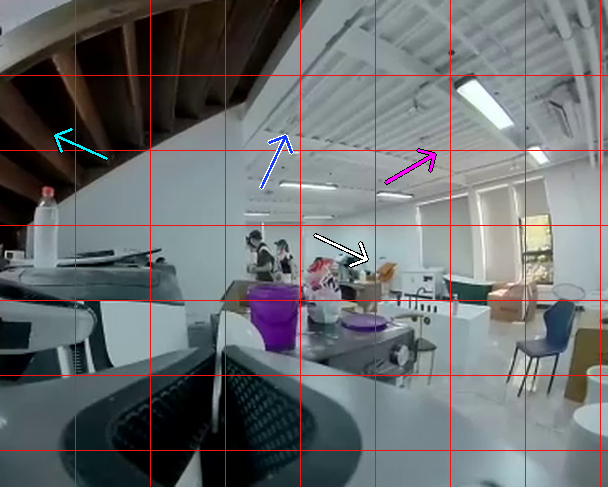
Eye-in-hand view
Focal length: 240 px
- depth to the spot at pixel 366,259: 5.72 metres
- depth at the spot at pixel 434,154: 3.89 metres
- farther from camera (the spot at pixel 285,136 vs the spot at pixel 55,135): the spot at pixel 285,136
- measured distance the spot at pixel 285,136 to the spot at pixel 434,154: 2.55 metres
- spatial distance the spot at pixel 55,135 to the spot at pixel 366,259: 5.70 metres
